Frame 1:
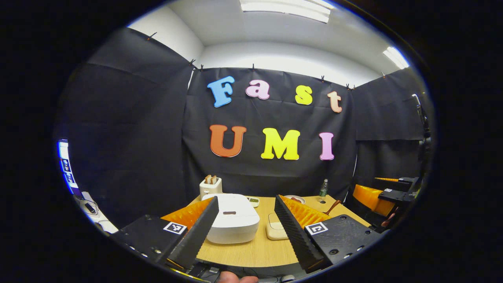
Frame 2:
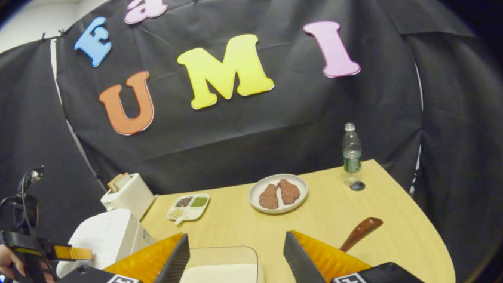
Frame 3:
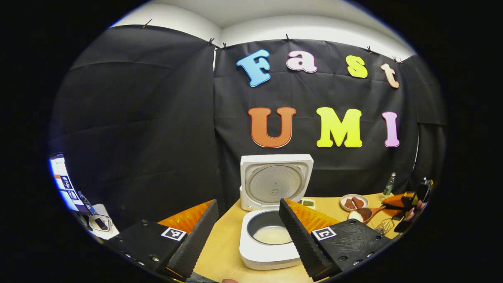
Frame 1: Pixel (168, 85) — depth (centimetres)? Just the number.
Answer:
74.4
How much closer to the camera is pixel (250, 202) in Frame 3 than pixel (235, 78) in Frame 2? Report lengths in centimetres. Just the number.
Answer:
34.6
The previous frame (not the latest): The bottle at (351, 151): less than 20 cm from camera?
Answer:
no
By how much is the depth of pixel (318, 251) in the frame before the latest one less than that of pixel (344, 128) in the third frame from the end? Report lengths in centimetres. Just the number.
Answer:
86.4
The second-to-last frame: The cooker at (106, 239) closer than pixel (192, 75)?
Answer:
yes
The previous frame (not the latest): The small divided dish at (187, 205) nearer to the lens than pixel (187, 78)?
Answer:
yes
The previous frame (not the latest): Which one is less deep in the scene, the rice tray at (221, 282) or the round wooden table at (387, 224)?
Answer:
rice tray
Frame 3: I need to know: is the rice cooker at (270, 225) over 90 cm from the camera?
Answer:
no
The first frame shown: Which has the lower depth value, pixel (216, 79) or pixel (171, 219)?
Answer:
pixel (171, 219)
